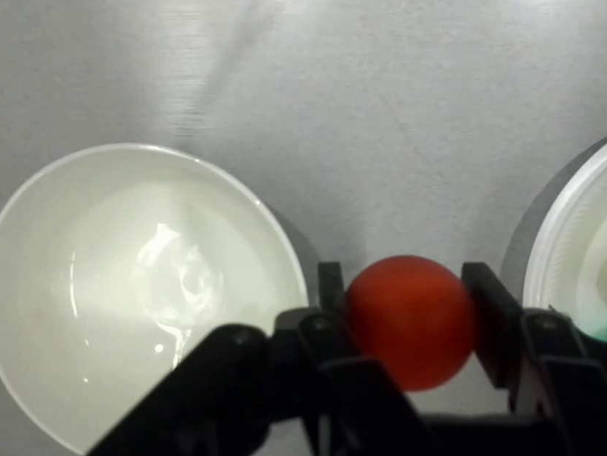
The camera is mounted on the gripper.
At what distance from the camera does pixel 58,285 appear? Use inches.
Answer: 12.6 inches.
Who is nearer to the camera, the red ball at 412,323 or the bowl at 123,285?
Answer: The red ball.
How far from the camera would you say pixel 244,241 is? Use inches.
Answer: 12.5 inches.
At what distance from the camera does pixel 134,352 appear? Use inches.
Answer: 13.4 inches.
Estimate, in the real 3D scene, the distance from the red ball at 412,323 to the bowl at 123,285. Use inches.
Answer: 9.4 inches.
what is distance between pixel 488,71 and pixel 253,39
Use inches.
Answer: 5.4 inches.
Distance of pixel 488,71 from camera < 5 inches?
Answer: No.
